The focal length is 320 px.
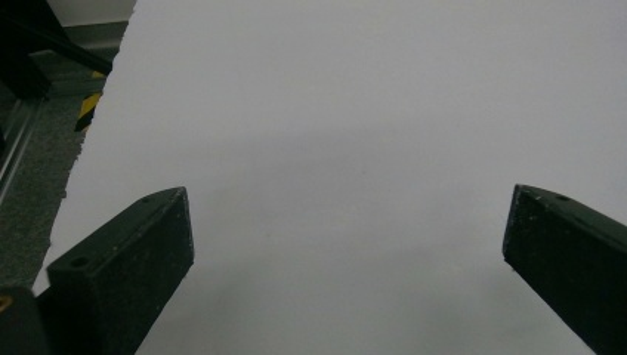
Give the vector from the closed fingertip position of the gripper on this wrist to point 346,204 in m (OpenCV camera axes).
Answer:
(0.007, 0.006, 0.046)

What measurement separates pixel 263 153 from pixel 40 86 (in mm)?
1224

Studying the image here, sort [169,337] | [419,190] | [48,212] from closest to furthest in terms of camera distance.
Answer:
[169,337] < [419,190] < [48,212]

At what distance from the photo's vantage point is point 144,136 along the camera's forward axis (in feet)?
0.62

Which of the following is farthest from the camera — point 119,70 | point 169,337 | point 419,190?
point 119,70

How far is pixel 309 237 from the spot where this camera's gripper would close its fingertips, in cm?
4.3

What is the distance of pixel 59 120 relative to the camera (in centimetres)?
95.7

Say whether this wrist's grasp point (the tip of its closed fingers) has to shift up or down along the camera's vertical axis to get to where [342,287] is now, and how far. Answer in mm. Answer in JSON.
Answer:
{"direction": "down", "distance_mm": 39}

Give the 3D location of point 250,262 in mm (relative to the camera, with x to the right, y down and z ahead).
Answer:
(-28, 38, 142)

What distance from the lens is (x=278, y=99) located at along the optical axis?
0.20 m

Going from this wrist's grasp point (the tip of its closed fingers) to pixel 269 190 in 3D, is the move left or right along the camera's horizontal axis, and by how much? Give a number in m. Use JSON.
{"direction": "left", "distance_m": 0.032}

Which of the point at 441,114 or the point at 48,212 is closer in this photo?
the point at 441,114

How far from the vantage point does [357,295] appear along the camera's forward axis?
0.13 m

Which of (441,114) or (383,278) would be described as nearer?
(383,278)

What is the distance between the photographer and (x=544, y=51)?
229mm

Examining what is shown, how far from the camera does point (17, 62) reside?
93.0 centimetres

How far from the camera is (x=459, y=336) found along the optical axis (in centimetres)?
12.2

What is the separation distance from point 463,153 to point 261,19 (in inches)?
7.44

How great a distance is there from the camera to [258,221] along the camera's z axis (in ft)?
0.51

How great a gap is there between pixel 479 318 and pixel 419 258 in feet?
0.10

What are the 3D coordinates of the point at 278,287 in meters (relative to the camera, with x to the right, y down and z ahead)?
(-0.015, 0.046, 0.136)

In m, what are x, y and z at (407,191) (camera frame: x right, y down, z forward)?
(0.048, 0.007, 0.163)

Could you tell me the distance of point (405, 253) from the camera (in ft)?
0.47

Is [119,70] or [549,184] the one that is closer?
[549,184]

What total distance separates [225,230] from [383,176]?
0.08 metres

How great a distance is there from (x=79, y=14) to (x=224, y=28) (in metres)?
0.99

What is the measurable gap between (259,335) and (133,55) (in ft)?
0.72
